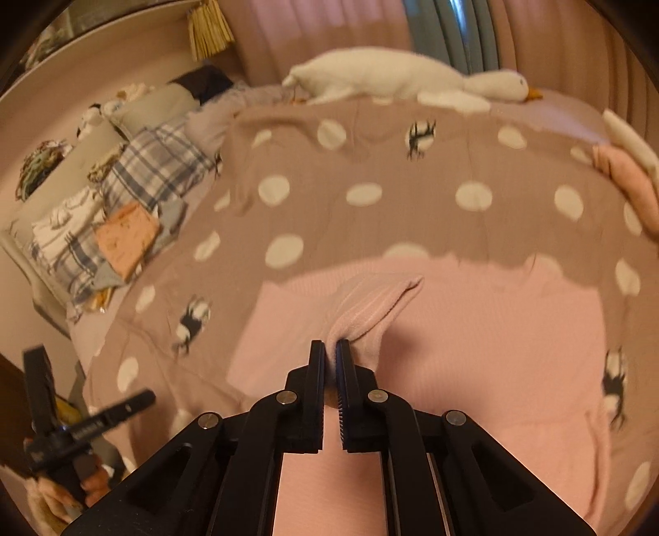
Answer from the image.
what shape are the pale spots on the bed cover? Round to oval
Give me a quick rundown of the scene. A black gripper is pinching part of a pink garment laid out on a bed. The bed has a brown patterned cover, with a white plush bird lying toward the back and pillows and clothes piled along the left. Curtains hang behind the bed, and another black gripper-like tool is visible at the lower left.
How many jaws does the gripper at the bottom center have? It has two jaws.
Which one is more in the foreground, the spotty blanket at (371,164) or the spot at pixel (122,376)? the spot at pixel (122,376)
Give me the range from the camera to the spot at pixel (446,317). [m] 0.262 metres
